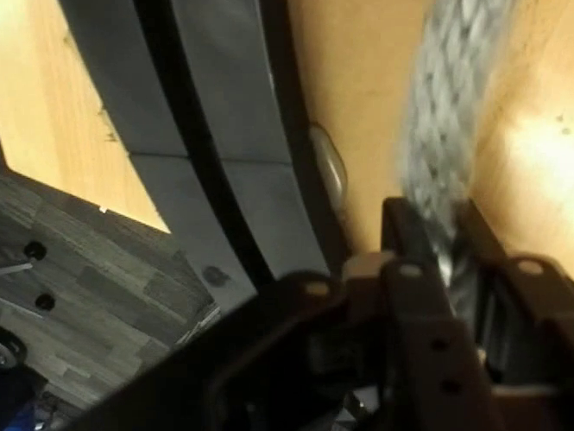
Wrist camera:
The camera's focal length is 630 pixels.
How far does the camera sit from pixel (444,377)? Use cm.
8.8

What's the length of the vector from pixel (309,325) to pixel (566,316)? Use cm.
4.3

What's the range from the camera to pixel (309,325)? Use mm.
110

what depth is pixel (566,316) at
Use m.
0.101

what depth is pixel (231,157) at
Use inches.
8.3

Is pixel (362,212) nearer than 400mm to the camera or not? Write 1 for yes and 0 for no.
1

